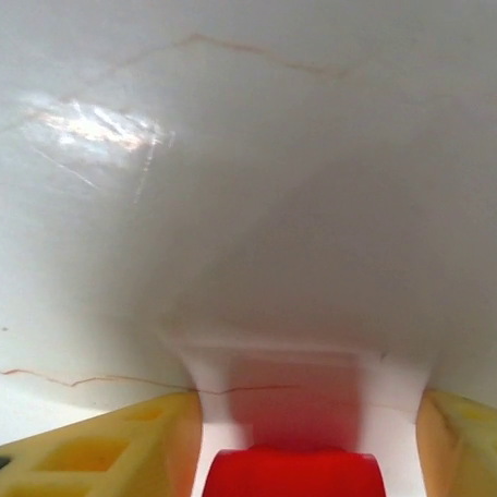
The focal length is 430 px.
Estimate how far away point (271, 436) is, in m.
0.101
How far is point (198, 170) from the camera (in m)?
0.063
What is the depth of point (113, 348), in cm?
8.5
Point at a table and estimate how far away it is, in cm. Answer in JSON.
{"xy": [283, 164], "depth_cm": 6.2}
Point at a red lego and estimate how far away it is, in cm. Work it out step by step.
Pixel: (294, 487)
Edges: (205, 485), (384, 485)
Span in pixels = 384 − 205 = 179 px
Real span ≈ 3.2 cm
Depth = focal length × real span / span in pixels = 430 × 3.2 / 179 = 7.7 cm
